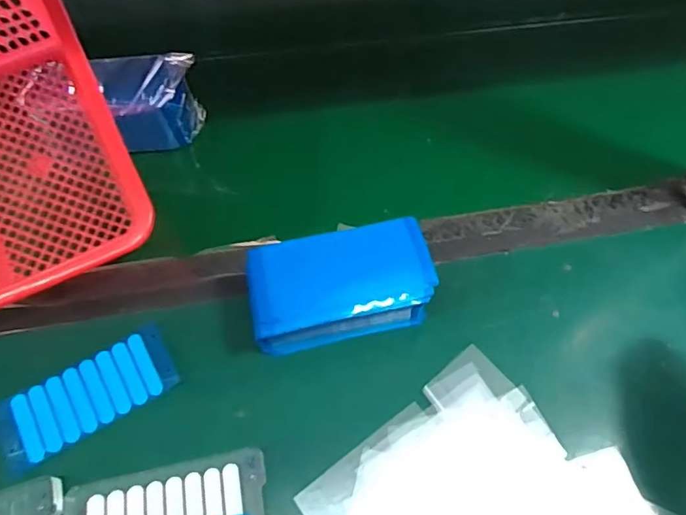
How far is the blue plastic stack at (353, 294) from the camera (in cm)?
37.5
